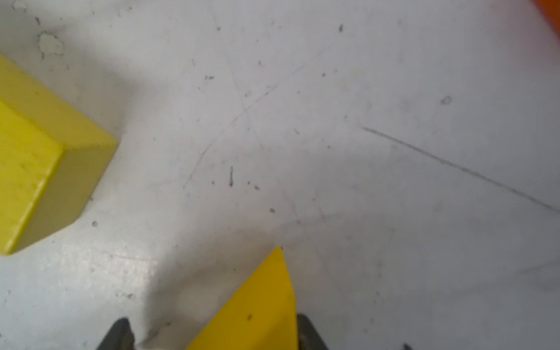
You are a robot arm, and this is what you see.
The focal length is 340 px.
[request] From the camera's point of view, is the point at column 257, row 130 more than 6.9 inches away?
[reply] No
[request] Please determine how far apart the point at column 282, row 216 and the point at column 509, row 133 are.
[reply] About 2.4 inches
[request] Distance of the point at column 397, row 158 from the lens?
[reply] About 3.8 inches
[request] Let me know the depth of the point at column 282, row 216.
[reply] About 3.9 inches
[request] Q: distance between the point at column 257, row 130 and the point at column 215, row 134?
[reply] About 0.5 inches
